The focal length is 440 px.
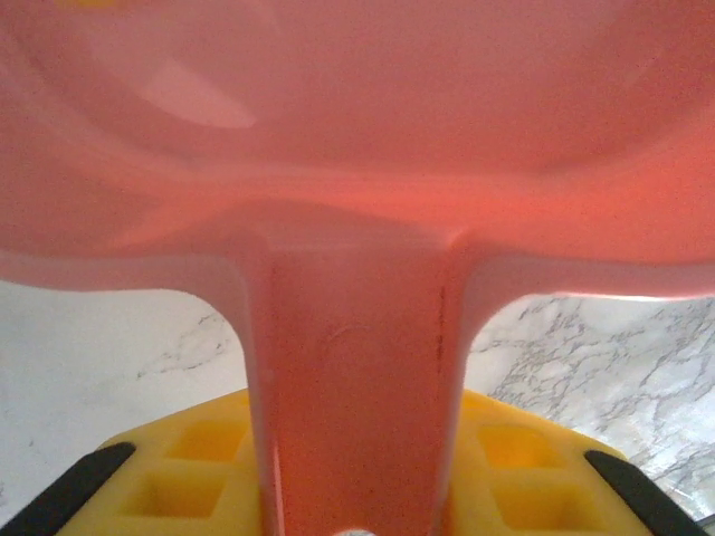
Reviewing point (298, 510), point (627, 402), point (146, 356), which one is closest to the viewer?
point (298, 510)

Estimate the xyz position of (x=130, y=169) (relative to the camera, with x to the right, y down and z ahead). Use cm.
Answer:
(-4.0, -1.7, 7.7)

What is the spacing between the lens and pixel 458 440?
6.6 cm

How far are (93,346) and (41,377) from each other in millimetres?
22

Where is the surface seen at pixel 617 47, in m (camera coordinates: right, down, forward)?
(0.046, -0.039, 0.076)

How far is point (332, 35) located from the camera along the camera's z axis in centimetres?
7.6

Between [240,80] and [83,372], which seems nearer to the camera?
[240,80]

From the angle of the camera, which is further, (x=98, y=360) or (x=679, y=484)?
(x=679, y=484)

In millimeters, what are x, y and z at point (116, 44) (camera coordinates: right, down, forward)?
(-42, -39, 76)

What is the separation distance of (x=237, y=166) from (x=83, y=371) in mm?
85

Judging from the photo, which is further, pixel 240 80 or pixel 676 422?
pixel 676 422

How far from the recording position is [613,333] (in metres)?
0.125

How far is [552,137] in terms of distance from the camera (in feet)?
0.266

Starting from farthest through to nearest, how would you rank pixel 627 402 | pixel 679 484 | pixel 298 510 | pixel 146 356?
pixel 679 484 → pixel 627 402 → pixel 146 356 → pixel 298 510

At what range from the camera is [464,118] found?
0.269 feet

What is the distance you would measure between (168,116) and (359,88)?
36 millimetres

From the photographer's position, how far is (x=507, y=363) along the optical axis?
130 millimetres

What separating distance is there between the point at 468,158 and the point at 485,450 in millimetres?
53

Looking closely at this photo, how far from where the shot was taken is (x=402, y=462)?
0.198ft

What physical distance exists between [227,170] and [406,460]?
0.195 feet

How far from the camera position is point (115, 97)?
0.078 metres

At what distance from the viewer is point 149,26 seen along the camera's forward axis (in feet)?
0.247

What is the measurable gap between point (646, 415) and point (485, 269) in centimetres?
13.9
